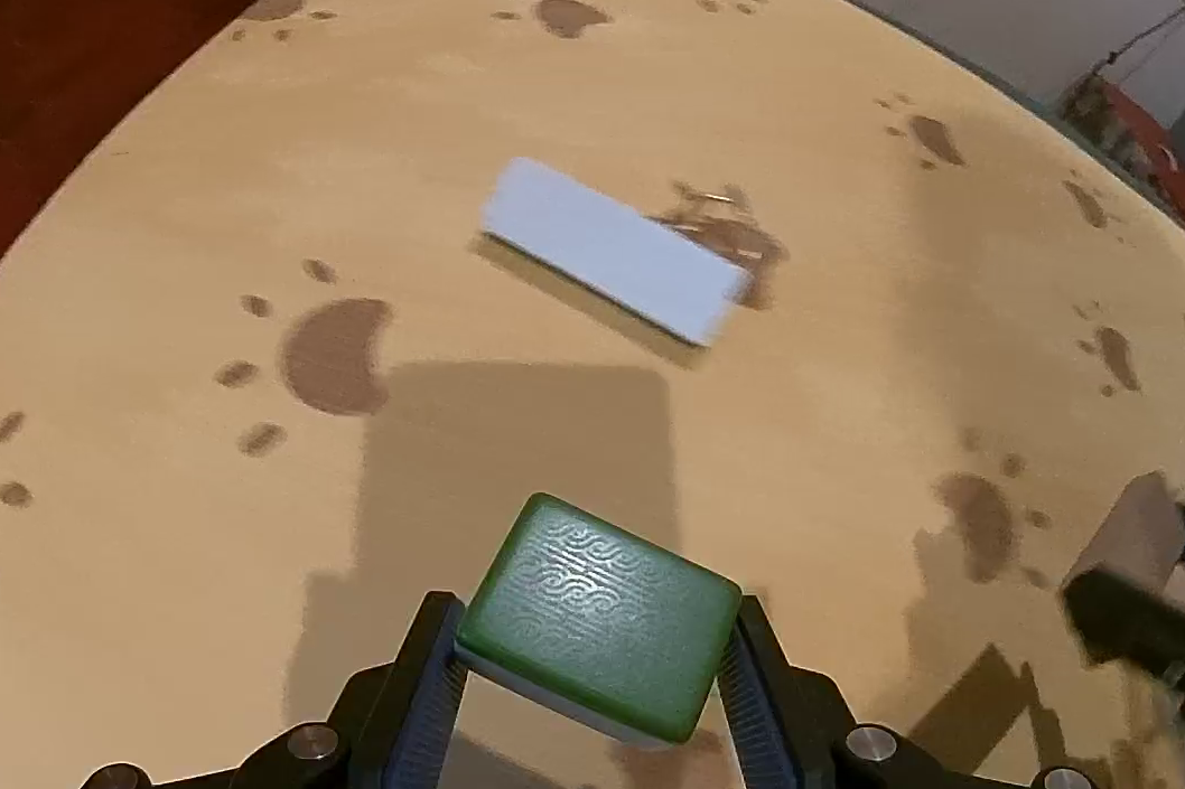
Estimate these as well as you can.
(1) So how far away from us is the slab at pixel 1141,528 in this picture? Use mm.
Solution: 147 millimetres, roughly.
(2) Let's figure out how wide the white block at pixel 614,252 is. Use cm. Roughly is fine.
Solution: It measures about 3 centimetres.
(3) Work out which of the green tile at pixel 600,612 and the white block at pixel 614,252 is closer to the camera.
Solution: Should be the green tile.
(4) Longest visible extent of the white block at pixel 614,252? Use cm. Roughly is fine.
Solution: Around 9 centimetres long.
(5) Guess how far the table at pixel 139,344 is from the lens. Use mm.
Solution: The camera is 197 millimetres from the table at pixel 139,344.
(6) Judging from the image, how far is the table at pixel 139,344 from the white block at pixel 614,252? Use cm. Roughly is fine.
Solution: About 17 centimetres.
